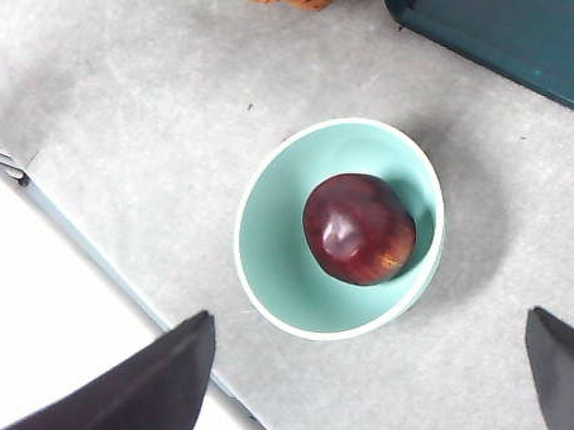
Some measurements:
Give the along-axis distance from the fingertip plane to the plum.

0.154 metres.

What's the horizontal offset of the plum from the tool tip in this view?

Left by 0.007 metres.

